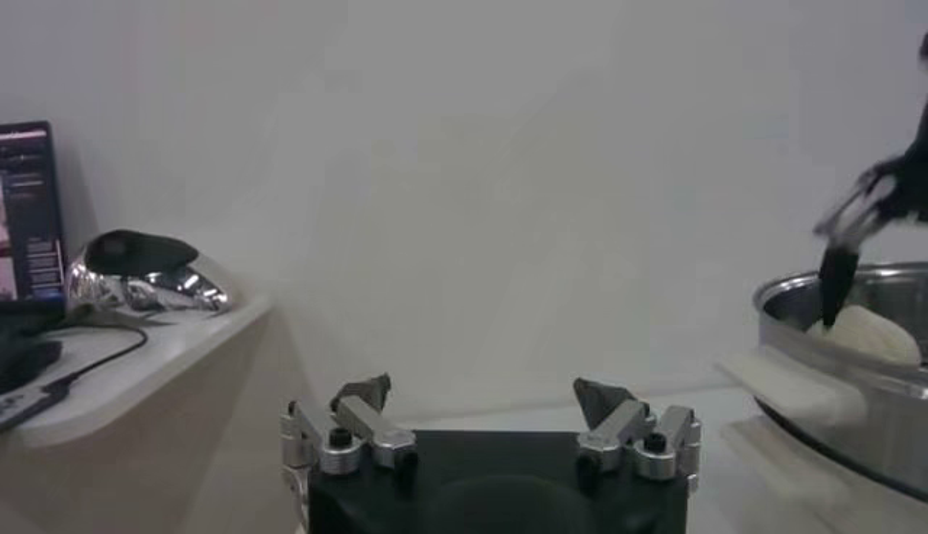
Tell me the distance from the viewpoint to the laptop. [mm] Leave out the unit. 600
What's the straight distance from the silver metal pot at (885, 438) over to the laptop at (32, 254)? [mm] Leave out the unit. 863
